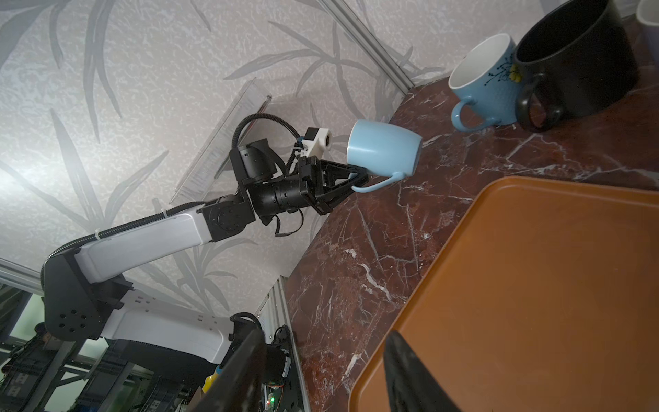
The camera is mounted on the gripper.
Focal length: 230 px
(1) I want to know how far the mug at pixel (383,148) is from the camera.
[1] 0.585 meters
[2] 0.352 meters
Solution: [2] 0.352 meters
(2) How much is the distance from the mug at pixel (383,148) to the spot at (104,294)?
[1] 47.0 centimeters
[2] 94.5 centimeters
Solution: [1] 47.0 centimeters
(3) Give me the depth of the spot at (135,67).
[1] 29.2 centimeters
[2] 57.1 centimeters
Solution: [2] 57.1 centimeters
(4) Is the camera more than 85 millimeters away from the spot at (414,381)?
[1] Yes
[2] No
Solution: [2] No
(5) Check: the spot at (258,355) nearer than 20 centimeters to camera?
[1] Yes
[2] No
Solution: [1] Yes
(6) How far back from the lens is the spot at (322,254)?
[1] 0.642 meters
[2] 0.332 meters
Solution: [1] 0.642 meters
